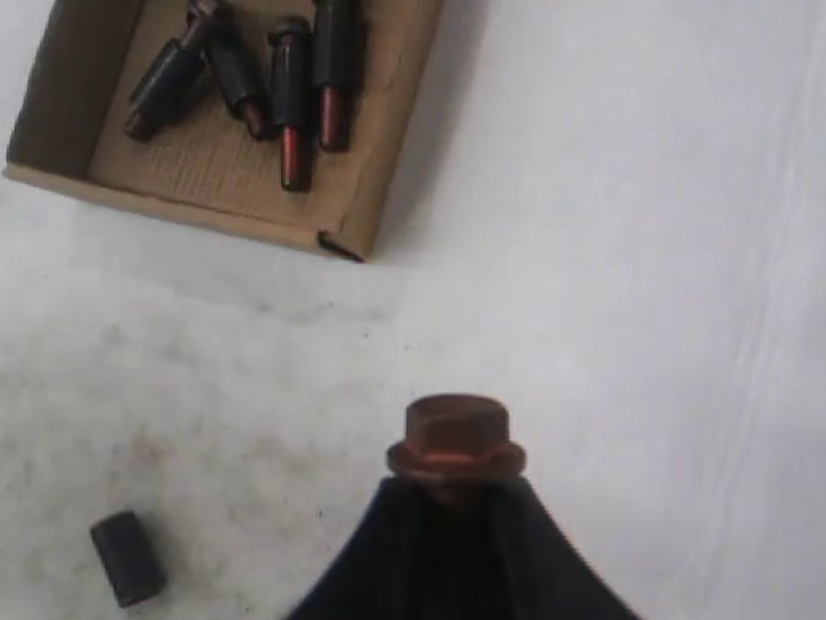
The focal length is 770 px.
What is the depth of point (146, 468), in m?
0.327
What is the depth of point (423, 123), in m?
0.322
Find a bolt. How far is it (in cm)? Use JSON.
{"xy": [455, 436], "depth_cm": 10.5}
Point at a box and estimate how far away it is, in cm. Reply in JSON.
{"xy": [186, 210], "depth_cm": 29.7}
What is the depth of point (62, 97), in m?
0.344
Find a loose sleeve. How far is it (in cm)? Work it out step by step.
Position in the image: (129, 558)
Edge pixels: (112, 517), (145, 600)
Size in pixels = √((145 - 112)² + (600 - 517)²) = 89 px
Real size ≈ 3.5 cm
Depth = focal length × real size / size in pixels = 770 × 3.5 / 89 = 30.3 cm
